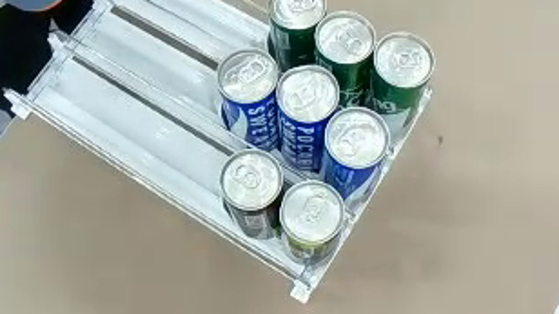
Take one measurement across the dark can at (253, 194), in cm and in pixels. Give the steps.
Physical size ≈ 4.6 cm
Edges: (222, 194), (280, 194)
Size in pixels = 280 − 222 = 58 px
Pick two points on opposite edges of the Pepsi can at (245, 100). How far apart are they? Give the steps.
Physical size ≈ 4.4 cm
Edges: (222, 101), (275, 99)
Size in pixels = √((275 − 222)² + (101 − 99)²) = 53 px
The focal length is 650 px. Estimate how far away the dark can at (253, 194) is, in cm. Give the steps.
Depth = focal length × physical size ÷ size in pixels = 650 × 4.6 ÷ 58 = 51.6 cm
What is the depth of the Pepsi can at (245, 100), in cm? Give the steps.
Depth = focal length × physical size ÷ size in pixels = 650 × 4.4 ÷ 53 = 54.0 cm
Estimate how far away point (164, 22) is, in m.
0.715
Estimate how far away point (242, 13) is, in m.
0.710
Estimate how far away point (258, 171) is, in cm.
52.5
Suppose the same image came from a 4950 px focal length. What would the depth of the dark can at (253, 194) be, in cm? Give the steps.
Depth = focal length × physical size ÷ size in pixels = 4950 × 4.6 ÷ 58 = 392.6 cm
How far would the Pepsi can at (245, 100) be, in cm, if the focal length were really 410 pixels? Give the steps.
Depth = focal length × physical size ÷ size in pixels = 410 × 4.4 ÷ 53 = 34.0 cm
